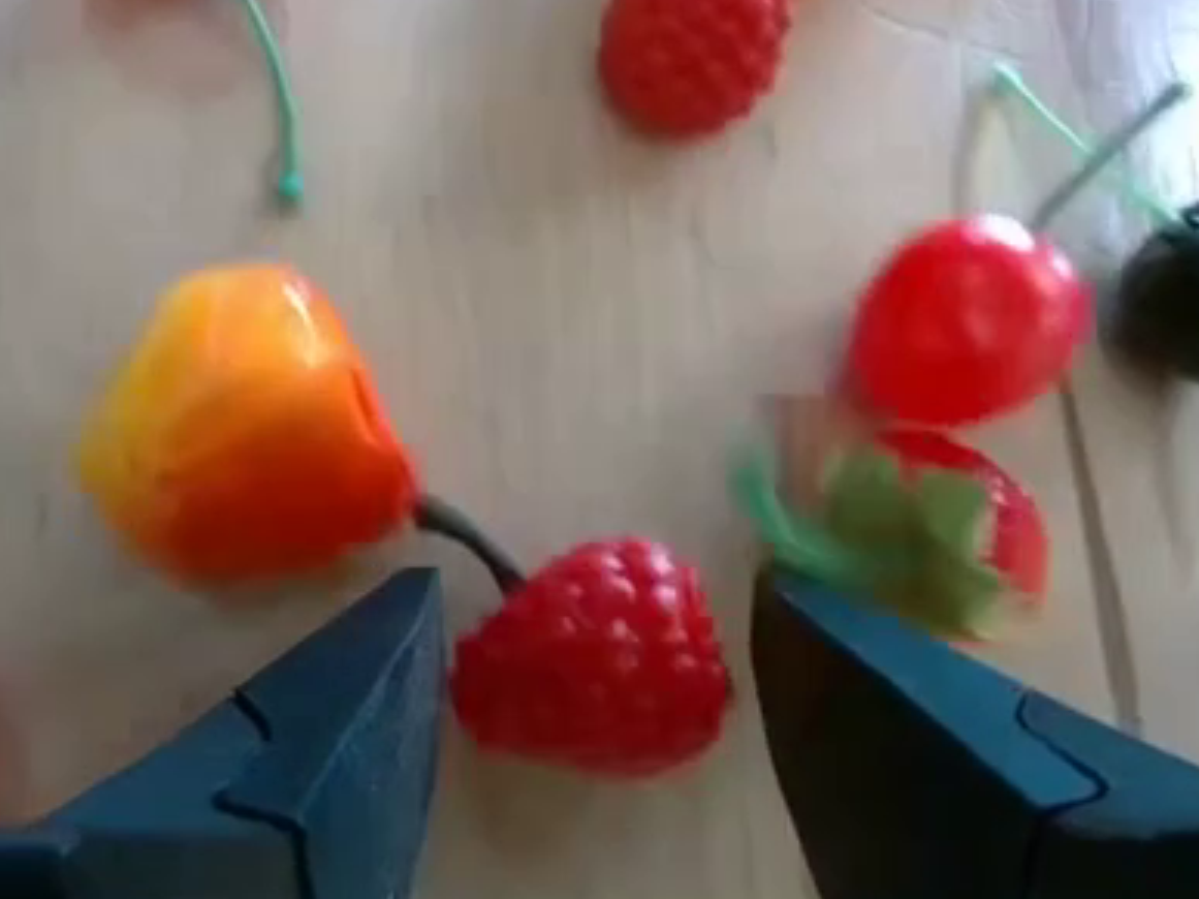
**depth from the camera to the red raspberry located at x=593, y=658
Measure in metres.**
0.100 m

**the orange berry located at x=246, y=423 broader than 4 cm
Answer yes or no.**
no

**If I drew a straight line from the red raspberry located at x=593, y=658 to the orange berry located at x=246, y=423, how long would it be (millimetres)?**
40 mm

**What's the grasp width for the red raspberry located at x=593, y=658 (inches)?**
1.1 in

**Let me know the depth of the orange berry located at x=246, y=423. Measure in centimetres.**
8.9 cm

